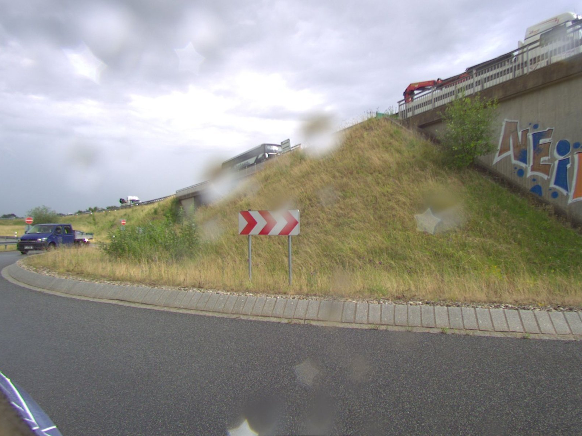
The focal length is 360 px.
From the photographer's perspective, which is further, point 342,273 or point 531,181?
point 531,181

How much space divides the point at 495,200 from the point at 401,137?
200 inches

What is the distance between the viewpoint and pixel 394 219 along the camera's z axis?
10441 mm

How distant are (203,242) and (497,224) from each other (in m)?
10.4

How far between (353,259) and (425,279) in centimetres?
194

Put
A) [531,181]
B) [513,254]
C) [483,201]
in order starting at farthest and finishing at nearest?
[531,181]
[483,201]
[513,254]

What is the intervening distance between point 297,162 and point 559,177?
40.1 ft

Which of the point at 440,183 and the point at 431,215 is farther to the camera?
the point at 440,183

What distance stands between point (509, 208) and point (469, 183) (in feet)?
5.26

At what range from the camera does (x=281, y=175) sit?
19403 mm

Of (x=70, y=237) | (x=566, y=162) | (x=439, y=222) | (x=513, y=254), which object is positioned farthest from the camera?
(x=70, y=237)

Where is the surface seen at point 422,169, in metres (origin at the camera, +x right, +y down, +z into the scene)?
(4.66, -1.69, 12.69)

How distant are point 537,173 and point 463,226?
4.95 m

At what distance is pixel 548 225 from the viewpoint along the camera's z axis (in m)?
9.53

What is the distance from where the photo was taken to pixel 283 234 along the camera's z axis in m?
7.34

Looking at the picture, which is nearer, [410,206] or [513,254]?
[513,254]

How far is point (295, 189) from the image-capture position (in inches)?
572

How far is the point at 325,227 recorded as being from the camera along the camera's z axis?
1093cm

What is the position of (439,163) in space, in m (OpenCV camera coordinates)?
(5.36, -1.90, 12.80)

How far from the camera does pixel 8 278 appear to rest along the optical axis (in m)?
11.0

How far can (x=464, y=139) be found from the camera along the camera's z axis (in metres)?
11.9

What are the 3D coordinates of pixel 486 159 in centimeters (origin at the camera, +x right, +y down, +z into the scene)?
(770, -225, 1396)

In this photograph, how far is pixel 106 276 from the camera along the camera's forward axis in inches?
360
